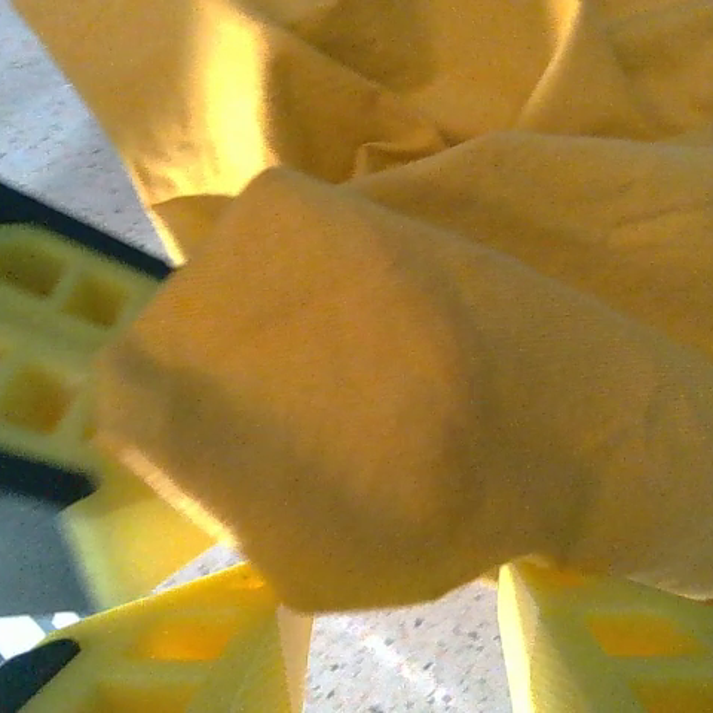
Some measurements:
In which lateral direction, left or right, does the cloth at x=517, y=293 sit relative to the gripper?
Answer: right
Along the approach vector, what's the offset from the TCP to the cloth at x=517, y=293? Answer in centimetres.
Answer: 0.7 centimetres
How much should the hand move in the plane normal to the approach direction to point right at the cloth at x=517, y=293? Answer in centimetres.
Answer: right by 1.5 centimetres, up by 4.6 centimetres
